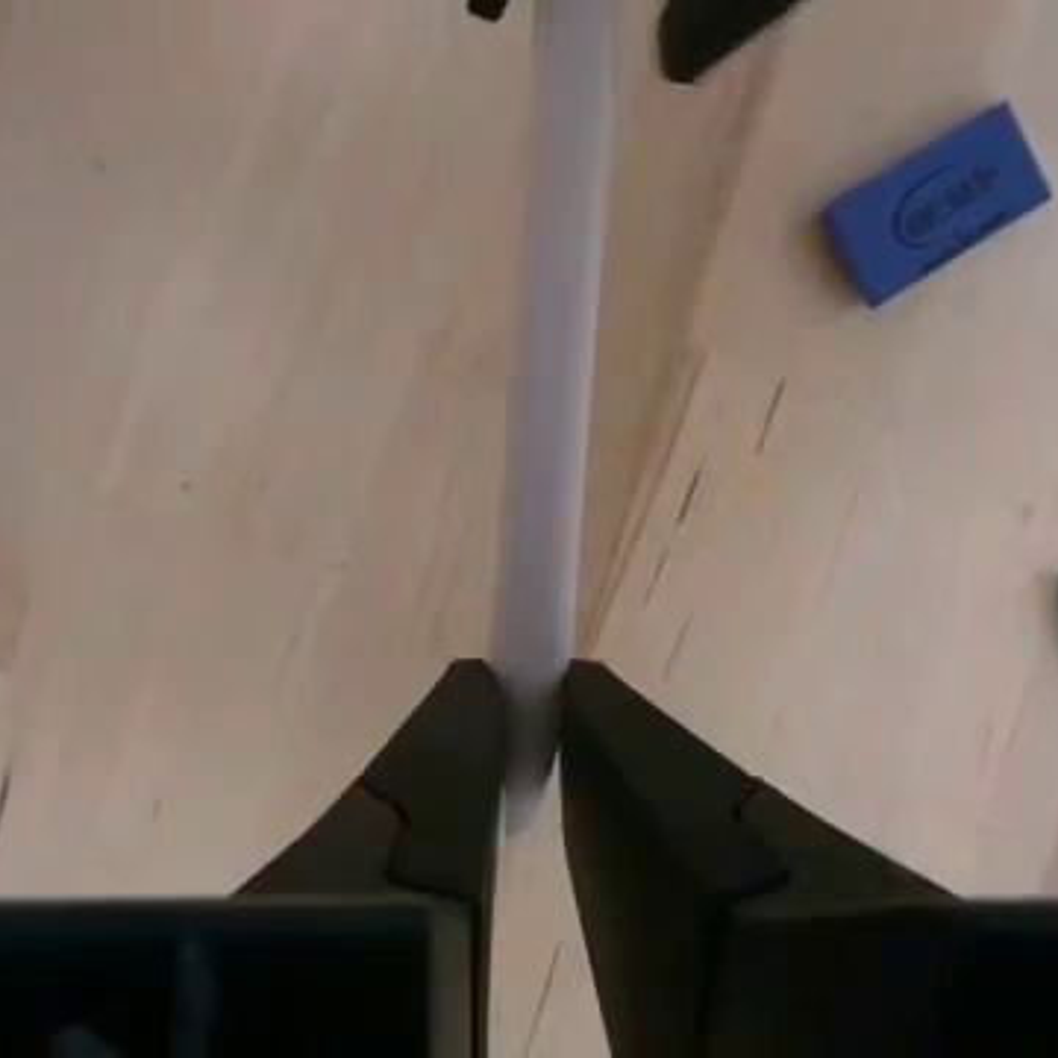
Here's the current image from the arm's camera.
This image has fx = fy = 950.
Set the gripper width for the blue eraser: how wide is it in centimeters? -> 2.1
